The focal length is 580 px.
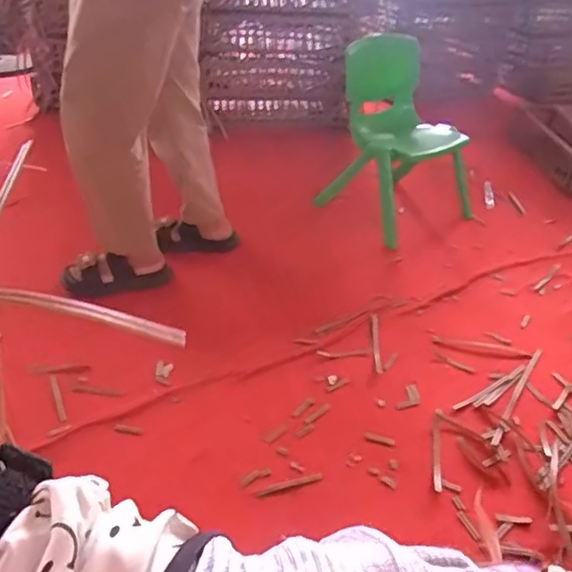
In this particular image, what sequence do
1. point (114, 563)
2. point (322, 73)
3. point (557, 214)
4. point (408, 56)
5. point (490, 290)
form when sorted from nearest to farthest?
point (114, 563)
point (490, 290)
point (408, 56)
point (557, 214)
point (322, 73)

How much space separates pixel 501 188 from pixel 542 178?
161mm

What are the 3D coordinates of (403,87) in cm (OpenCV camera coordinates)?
(36.0, -60.8, 177.1)

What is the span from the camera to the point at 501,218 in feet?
6.190

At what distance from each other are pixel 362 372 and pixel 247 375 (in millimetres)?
245

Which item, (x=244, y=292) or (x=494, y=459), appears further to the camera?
(x=244, y=292)

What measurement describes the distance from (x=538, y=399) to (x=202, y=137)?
1.001 m

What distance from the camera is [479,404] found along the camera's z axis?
46.14 inches

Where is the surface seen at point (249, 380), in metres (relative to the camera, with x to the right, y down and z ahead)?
(-0.078, 0.200, 1.218)

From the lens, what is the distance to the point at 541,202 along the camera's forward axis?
6.483ft

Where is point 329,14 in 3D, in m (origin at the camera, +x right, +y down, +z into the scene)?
(0.176, -1.103, 2.346)

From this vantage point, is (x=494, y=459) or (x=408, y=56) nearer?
(x=494, y=459)

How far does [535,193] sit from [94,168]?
4.874 ft

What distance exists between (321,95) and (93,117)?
146.9 cm

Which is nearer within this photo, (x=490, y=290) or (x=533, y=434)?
(x=533, y=434)

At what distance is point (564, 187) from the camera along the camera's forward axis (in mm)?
2027

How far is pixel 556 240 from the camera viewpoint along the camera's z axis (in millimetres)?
1757

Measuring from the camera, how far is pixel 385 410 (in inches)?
45.28

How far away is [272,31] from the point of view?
95.66 inches

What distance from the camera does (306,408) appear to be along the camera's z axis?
115.7 cm

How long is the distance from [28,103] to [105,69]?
1.604 metres

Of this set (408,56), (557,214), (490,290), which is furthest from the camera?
(557,214)

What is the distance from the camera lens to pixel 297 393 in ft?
3.882
